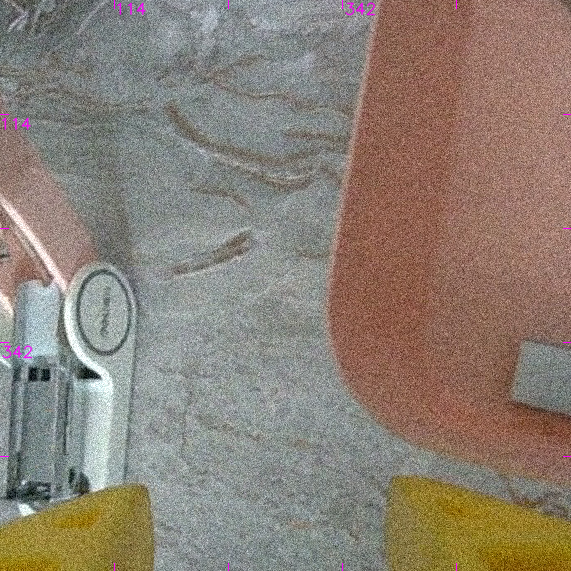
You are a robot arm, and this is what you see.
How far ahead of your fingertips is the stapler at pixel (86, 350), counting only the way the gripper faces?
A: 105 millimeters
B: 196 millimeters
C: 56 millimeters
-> C
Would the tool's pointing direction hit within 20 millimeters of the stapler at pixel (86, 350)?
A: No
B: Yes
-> A
